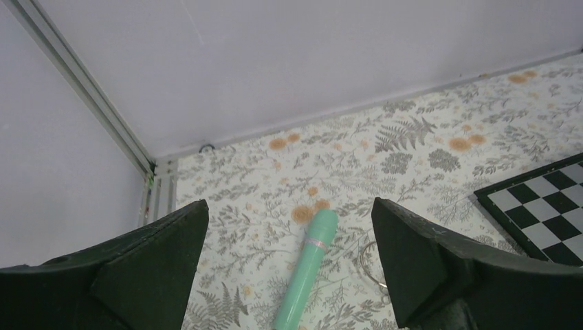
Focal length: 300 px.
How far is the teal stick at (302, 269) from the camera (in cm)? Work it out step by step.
Actual size ≈ 3.4 cm
Opposite edges: (295, 267), (316, 275)
Size in pixels = √((316 - 295)² + (275 - 267)²) = 22 px
Depth = focal length × actual size / size in pixels = 300 × 3.4 / 22 = 46.4 cm
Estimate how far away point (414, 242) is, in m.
0.098
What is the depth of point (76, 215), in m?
0.457
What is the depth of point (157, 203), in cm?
63.4
